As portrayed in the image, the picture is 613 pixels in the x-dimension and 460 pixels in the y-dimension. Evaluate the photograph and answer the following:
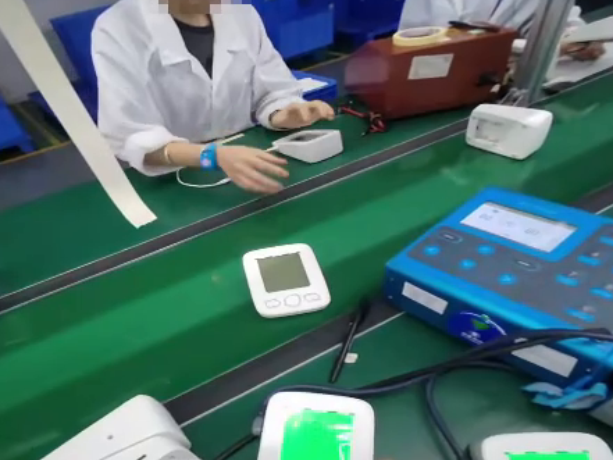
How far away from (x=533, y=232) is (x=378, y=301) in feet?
0.612

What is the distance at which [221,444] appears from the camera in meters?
0.382

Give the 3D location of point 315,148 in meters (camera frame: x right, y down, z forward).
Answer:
(0.011, -0.200, 0.896)

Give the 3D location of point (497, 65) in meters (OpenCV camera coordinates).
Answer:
(0.369, -0.422, 1.021)

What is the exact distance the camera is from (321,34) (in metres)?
3.802

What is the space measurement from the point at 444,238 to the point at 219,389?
1.065ft

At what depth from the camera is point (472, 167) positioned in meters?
0.914

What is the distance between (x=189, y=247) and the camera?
70.4 centimetres

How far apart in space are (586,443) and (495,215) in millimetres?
296

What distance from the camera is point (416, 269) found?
1.593 ft

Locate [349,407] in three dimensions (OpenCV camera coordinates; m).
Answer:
(0.038, 0.209, 0.377)

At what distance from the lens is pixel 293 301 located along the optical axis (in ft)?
1.781

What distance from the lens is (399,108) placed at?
3.520 feet

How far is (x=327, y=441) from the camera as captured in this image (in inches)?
14.01

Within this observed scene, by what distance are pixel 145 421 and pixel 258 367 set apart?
6.26 inches

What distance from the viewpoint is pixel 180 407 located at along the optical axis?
426mm
